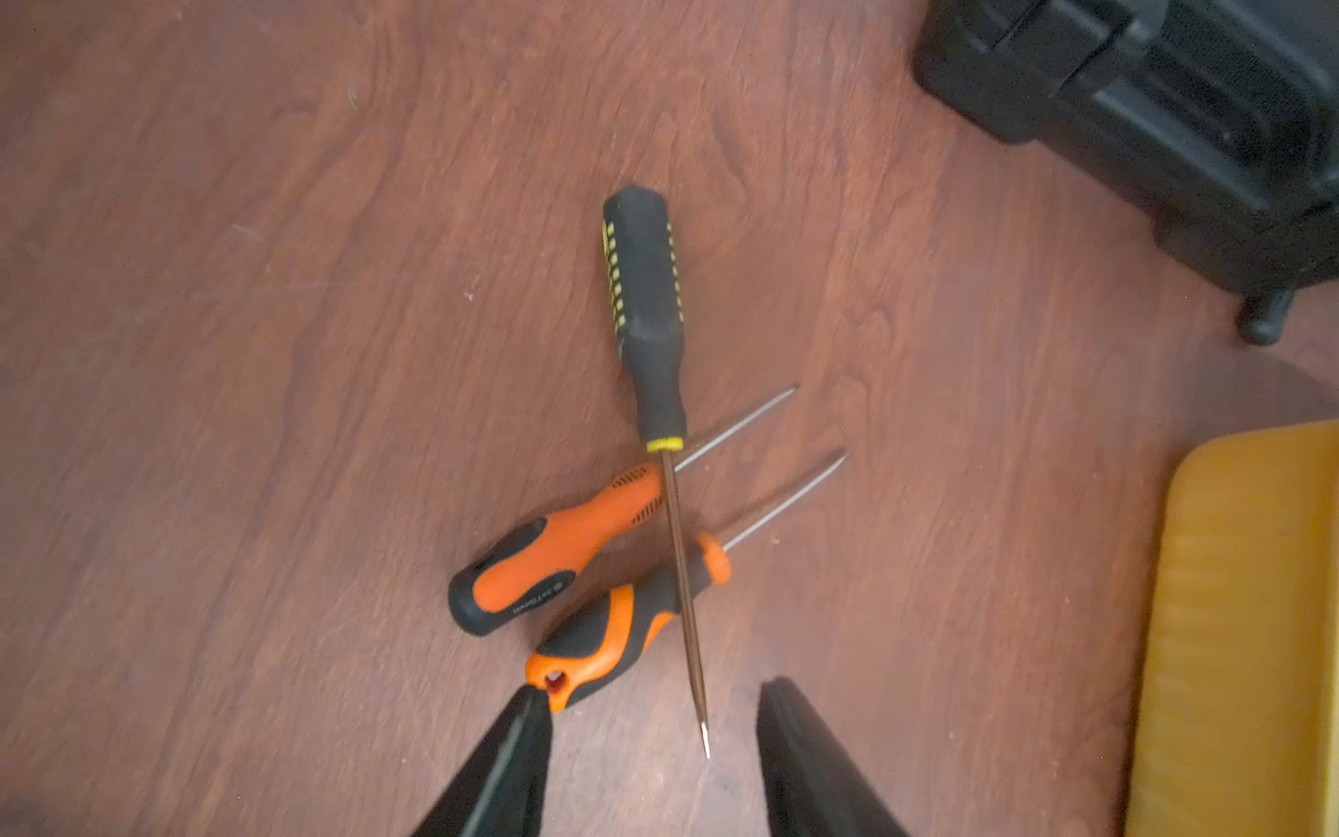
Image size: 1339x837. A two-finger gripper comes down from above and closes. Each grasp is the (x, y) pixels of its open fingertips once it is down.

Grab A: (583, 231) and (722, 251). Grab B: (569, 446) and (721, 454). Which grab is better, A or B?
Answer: B

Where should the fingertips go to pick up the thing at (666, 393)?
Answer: [[596, 430], [698, 474]]

